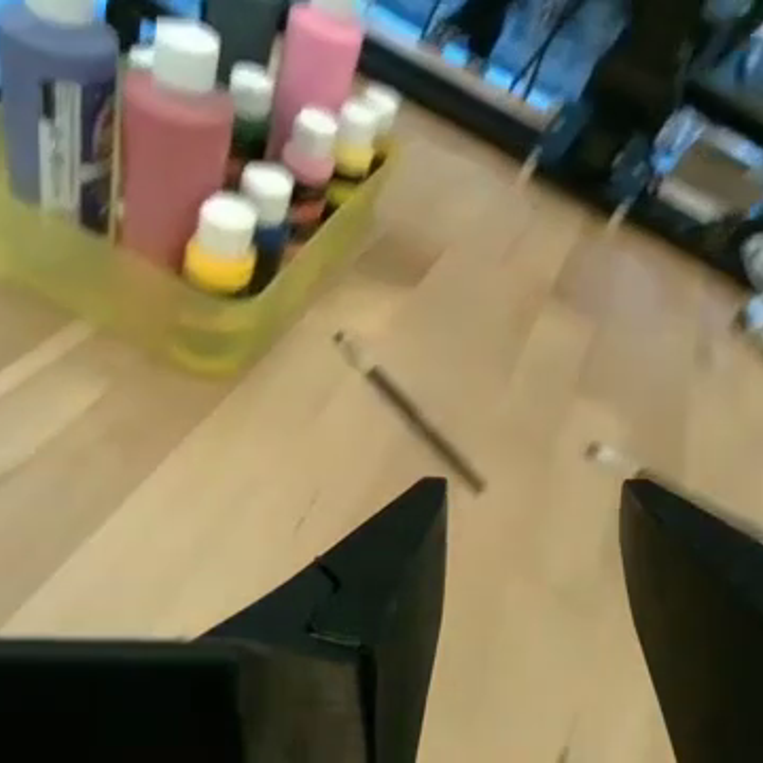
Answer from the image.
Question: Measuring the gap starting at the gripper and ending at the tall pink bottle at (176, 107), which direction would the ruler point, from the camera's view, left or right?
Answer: left

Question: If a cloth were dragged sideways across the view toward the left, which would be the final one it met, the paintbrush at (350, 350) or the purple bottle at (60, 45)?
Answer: the purple bottle

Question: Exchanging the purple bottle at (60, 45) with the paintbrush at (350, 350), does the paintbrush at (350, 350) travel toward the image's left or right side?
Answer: left

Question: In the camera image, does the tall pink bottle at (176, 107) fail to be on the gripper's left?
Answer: no

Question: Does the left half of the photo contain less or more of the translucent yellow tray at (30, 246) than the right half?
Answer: more

